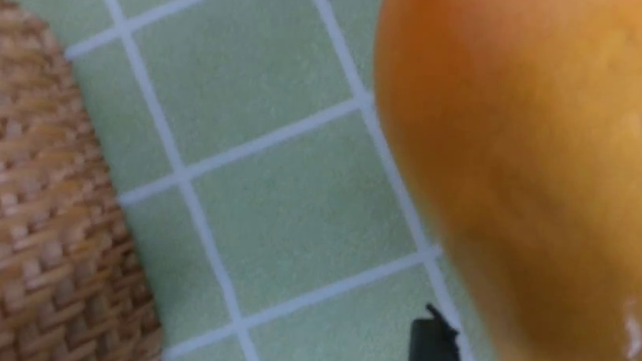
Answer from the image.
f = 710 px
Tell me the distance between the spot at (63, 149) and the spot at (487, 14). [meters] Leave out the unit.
0.101

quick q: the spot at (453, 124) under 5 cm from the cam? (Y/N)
N

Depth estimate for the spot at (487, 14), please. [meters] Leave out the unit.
0.097

